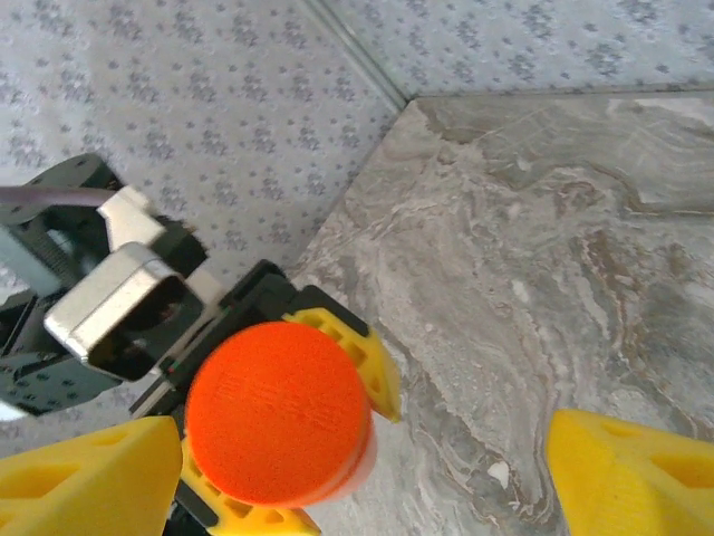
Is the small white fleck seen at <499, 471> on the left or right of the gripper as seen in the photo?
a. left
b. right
b. right
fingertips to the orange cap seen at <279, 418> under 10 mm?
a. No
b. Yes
a. No
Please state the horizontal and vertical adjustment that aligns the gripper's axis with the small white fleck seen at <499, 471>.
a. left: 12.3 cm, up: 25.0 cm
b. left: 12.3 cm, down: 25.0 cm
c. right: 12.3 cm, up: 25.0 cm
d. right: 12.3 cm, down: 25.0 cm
d. right: 12.3 cm, down: 25.0 cm
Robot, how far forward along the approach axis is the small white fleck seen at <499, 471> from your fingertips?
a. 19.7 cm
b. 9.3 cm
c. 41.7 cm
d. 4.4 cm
a. 19.7 cm
